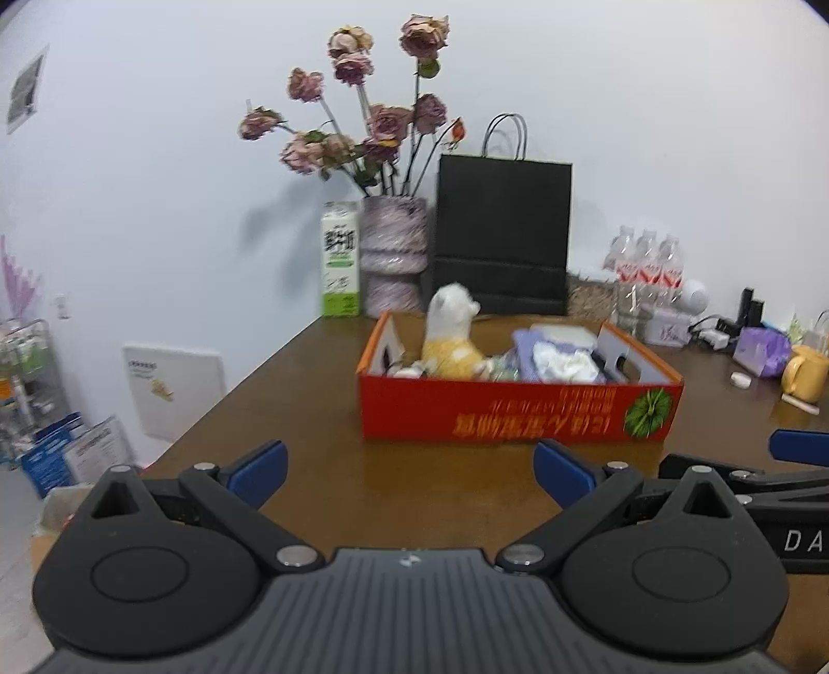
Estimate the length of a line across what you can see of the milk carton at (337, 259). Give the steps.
Real span ~ 7.5 cm
Edge pixels: (321, 259), (358, 259)
Apparent span = 358 - 321 = 37 px
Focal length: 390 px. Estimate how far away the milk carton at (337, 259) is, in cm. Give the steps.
Depth = focal length * real span / apparent span = 390 * 7.5 / 37 = 79.1 cm
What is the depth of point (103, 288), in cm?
97.0
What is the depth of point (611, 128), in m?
0.671
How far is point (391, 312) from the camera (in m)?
0.548
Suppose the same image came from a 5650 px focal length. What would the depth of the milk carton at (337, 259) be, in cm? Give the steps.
Depth = focal length * real span / apparent span = 5650 * 7.5 / 37 = 1145.3 cm
